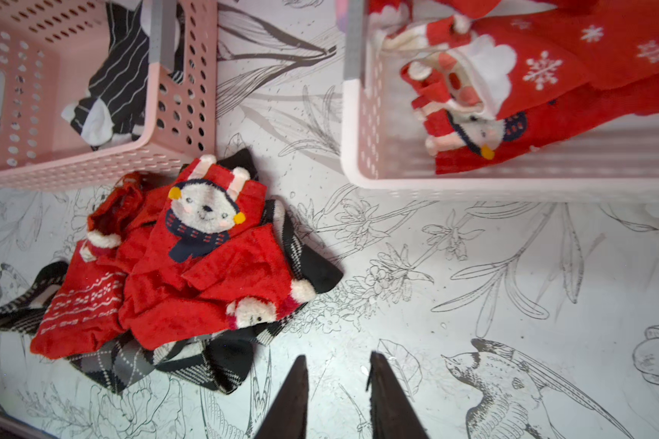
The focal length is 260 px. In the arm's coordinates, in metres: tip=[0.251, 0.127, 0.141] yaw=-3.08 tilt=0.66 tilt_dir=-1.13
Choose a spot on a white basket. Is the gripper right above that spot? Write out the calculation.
White basket: pixel (641, 159)
Where the gripper would land: (382, 309)
Error right in the picture ≈ 0.185 m
Error up in the picture ≈ 0.105 m
Picture right, in the arm's axes = (cos(yaw), sin(yaw)) = (cos(-3.08), sin(-3.08)) = (-0.998, -0.062)
Picture up, in the arm's axes = (-sin(yaw), cos(yaw)) = (0.062, -0.998)
Move = error right × picture right + error up × picture up = 0.185 × (-0.998, -0.062) + 0.105 × (0.062, -0.998) = (-0.178, -0.116) m
Target = tip + move = (0.251, 0.127) + (-0.178, -0.116) = (0.073, 0.011) m
Distance to move = √((-0.178)² + (-0.116)²) = 0.212 m
Lined up (within 0.02 m)? 0.212 ≥ 0.02, so no
